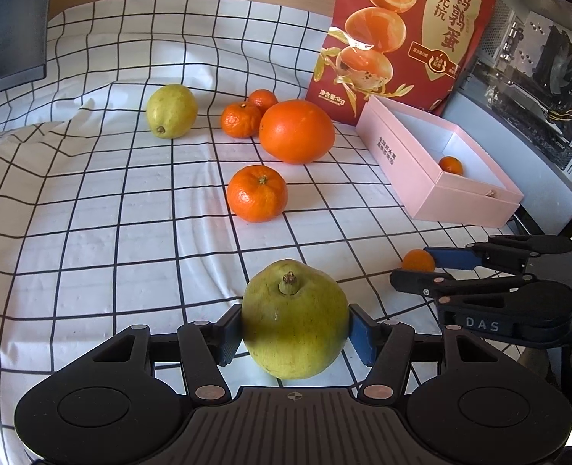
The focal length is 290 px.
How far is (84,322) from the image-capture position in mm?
143

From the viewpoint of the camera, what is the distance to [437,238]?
284 millimetres

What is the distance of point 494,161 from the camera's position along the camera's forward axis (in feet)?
1.154

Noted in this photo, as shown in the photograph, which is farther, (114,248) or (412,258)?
(412,258)

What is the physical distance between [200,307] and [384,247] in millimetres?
170

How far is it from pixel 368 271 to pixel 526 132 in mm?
482

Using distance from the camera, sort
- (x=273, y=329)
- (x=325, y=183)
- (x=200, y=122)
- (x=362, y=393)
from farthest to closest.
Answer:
(x=200, y=122) > (x=325, y=183) > (x=273, y=329) > (x=362, y=393)

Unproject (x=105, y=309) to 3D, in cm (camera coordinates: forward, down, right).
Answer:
(15.4, 4.9, -11.8)

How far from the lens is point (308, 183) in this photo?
29.2 cm

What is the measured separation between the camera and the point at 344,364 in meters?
0.169

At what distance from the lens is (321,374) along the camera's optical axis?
161 millimetres

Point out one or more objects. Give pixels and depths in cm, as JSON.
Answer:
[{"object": "green pear-like fruit", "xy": [293, 313], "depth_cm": 11.1}, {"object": "mandarin", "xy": [256, 193], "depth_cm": 21.1}, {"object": "red snack bag", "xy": [400, 46], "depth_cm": 32.6}, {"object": "yellow-green fruit", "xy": [171, 111], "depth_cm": 26.0}]

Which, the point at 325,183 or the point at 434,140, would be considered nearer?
the point at 325,183

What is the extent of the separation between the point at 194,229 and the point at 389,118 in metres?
0.277

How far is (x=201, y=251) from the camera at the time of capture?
0.670ft

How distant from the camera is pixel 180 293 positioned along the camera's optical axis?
17.8 cm

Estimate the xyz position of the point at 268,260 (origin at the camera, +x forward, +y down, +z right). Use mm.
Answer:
(214, 21, -13)

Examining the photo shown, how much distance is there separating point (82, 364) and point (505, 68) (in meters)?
0.667
